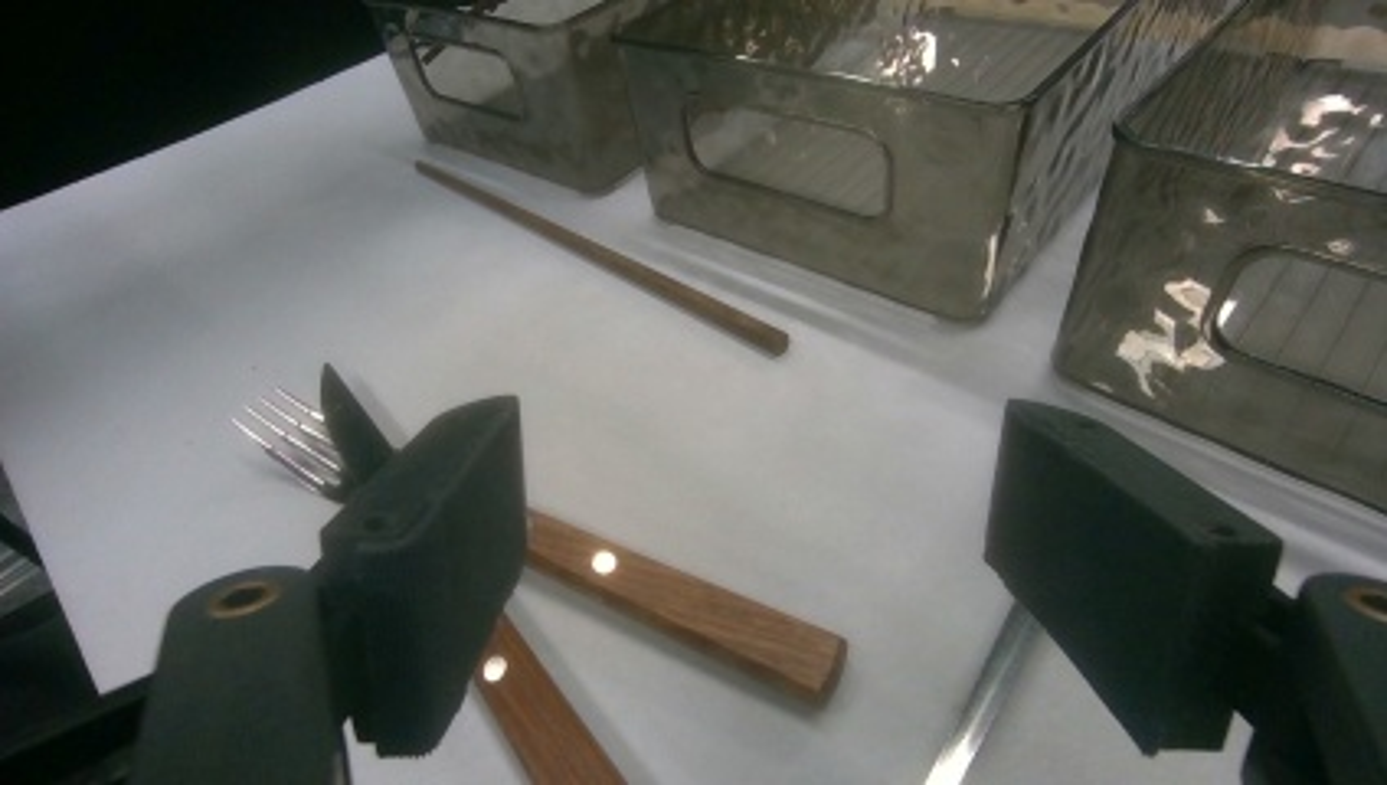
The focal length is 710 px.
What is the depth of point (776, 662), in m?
0.157
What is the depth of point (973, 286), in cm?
22.4
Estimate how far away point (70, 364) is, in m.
0.295
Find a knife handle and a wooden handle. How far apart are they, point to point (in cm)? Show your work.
Knife handle: at (561, 753), depth ≈ 15.0 cm
Wooden handle: at (773, 645), depth ≈ 16.0 cm
Difference in the image plane ≈ 5.0 cm
Depth difference = 16.0 − 15.0 = 1.0 cm
Distance = √(difference in the image plane² + depth difference²) = √(5.0² + 1.0²) = 5.1 cm
